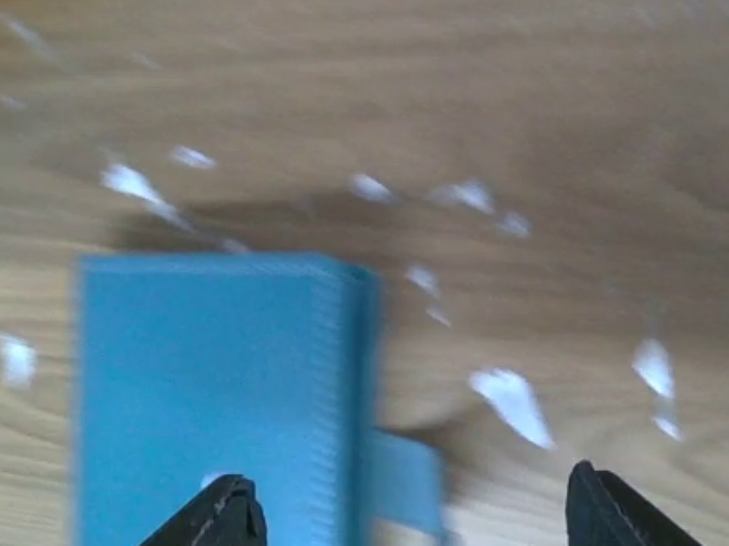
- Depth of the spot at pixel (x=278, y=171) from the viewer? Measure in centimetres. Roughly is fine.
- About 19 centimetres.
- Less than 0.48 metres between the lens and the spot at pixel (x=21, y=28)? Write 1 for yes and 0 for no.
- 1
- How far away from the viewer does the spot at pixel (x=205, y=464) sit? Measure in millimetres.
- 165 millimetres, roughly.
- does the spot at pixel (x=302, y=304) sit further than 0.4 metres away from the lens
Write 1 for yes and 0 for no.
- 0
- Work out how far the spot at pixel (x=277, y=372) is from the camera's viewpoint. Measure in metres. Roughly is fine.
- 0.16 metres from the camera.
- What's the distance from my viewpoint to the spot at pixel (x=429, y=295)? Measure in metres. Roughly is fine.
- About 0.18 metres from the camera.
